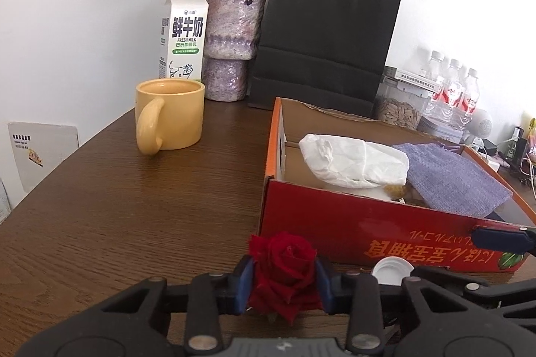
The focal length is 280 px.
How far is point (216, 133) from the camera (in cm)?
40.2
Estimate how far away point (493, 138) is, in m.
0.675
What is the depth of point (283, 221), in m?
0.198
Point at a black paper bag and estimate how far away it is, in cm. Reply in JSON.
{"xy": [329, 21], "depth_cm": 45.4}
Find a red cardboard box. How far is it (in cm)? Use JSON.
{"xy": [349, 229], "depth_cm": 20.0}
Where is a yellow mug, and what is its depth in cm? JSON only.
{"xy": [170, 105], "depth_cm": 29.8}
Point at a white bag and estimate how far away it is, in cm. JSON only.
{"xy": [345, 162], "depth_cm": 25.3}
